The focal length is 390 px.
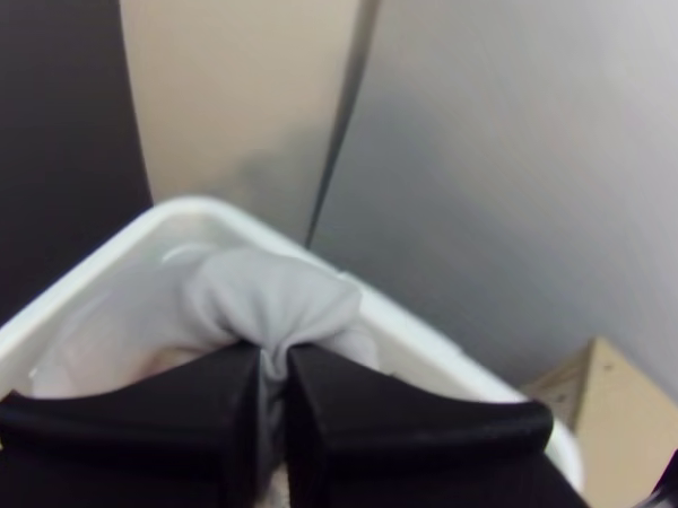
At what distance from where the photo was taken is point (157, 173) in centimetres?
94.5

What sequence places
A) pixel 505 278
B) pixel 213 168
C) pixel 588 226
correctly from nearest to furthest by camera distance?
pixel 588 226 < pixel 505 278 < pixel 213 168

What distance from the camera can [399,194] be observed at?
540 mm

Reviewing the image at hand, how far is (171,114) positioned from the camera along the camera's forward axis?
74.3 centimetres

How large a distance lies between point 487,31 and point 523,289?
0.334 m

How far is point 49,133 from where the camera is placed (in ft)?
2.078

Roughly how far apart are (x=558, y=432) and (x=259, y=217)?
67.7 cm

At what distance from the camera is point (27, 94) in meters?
0.532

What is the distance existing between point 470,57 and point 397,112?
0.124 metres

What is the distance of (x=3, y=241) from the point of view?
0.660 meters

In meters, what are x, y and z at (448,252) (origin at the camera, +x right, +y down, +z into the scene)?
(0.158, -0.002, 0.548)

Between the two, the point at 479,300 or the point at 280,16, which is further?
the point at 479,300

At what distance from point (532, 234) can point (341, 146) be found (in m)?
0.289

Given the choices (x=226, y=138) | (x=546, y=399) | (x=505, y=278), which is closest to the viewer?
(x=546, y=399)

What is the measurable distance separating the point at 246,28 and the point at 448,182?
1.186 feet

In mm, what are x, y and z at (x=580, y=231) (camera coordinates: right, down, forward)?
(295, -24, 407)

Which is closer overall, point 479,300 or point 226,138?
point 479,300

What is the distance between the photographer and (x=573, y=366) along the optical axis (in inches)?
12.98

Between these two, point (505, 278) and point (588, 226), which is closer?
point (588, 226)

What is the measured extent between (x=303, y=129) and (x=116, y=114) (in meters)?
0.535

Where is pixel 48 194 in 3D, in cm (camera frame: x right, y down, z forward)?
(-67.5, -14.0, 72.1)

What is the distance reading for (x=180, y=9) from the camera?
532mm

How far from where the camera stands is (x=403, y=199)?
0.541m
